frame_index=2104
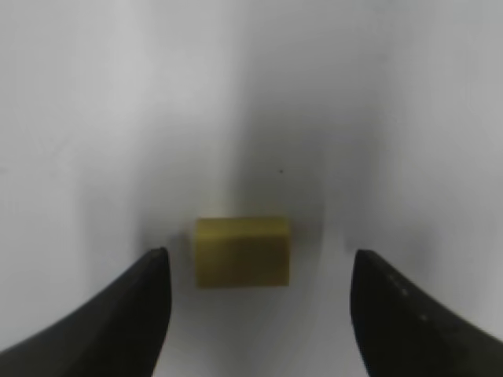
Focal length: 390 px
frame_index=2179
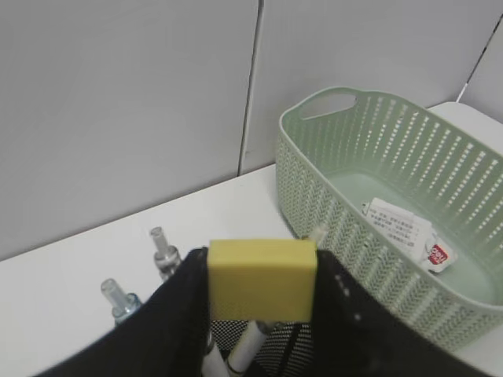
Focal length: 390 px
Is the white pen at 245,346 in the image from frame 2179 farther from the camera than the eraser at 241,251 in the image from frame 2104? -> Yes
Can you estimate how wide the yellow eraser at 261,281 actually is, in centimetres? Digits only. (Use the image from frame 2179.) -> 2.9
